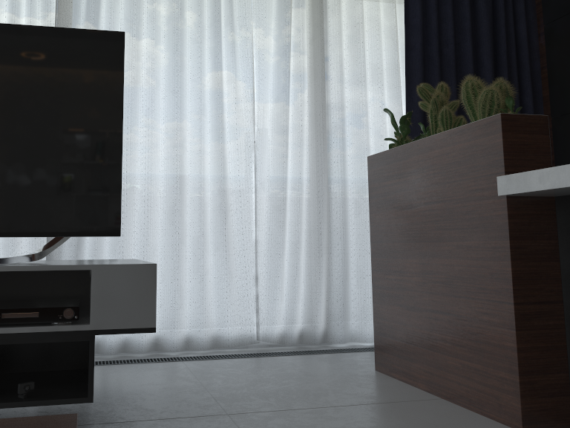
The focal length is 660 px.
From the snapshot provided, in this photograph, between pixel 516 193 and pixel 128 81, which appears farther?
pixel 128 81

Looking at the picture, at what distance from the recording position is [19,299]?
2.30 metres

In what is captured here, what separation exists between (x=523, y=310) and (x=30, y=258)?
1.59 meters

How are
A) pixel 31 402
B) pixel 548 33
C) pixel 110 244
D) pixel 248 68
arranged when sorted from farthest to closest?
pixel 548 33 → pixel 248 68 → pixel 110 244 → pixel 31 402

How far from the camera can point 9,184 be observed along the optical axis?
2.06m

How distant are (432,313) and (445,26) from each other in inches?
85.7

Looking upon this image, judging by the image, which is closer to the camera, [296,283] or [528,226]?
[528,226]

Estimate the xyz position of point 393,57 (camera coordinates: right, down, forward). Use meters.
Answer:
(0.66, -0.95, 3.94)

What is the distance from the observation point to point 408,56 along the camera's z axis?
3.94 meters

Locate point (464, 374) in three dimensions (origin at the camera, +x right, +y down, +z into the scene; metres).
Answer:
(0.61, 0.54, 2.35)

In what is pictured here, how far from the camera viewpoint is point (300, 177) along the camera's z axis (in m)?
3.74

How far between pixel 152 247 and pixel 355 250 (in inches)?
46.0

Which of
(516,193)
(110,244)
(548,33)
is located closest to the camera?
(516,193)

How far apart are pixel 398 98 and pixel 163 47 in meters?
1.42

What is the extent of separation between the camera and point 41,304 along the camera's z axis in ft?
6.61

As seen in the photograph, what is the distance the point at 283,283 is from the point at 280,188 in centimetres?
53

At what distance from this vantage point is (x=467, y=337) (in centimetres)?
232

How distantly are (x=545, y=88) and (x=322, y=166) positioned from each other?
1590mm

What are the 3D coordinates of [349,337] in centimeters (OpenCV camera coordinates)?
(36, 69, 382)

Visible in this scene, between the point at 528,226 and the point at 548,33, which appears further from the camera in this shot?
the point at 548,33

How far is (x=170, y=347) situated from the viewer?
3.48 metres

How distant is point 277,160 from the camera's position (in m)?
3.71

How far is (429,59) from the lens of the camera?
400 cm
